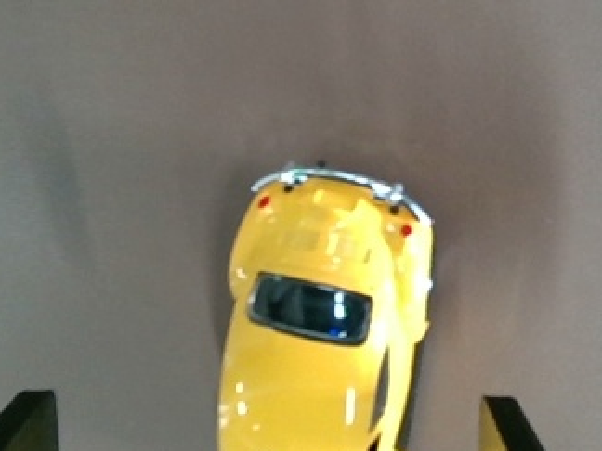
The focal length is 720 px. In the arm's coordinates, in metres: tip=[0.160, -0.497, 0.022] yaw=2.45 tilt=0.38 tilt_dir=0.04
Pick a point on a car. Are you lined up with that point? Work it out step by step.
Car: pixel (318, 368)
Where the gripper would land: (274, 412)
Offset right in the image ≈ 0.012 m
Offset up in the image ≈ 0.018 m
Image right, in the arm's axes = (cos(yaw), sin(yaw)) = (cos(2.45), sin(2.45)) = (-0.770, 0.638)
Image up, in the arm's axes = (-sin(yaw), cos(yaw)) = (-0.638, -0.770)
Move = offset right · image right + offset up · image up = 0.012 · (-0.770, 0.638) + 0.018 · (-0.638, -0.770) = (-0.021, -0.006) m
Target = tip + move = (0.160, -0.497) + (-0.021, -0.006) = (0.139, -0.503) m
Distance to move = √((-0.021)² + (-0.006)²) = 0.022 m
Lined up (within 0.02 m)? 0.022 ≥ 0.02, so no
